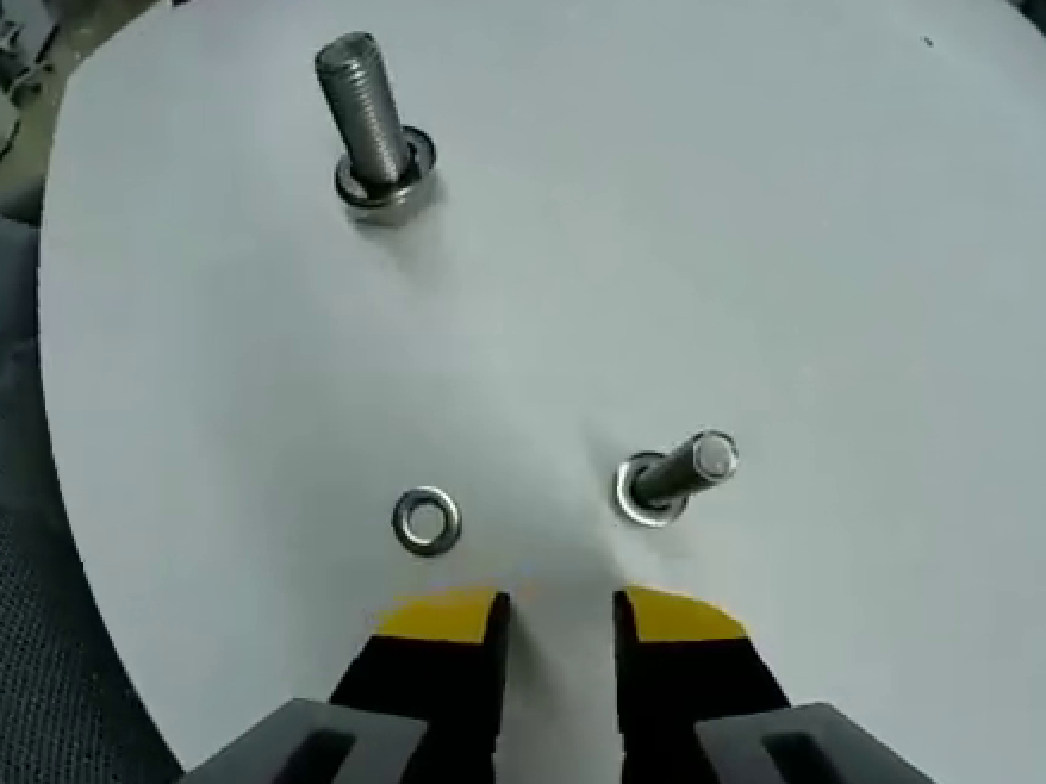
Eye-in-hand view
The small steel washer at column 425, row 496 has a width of twenty millimetres.
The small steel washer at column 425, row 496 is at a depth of one hundred thirty-five millimetres.
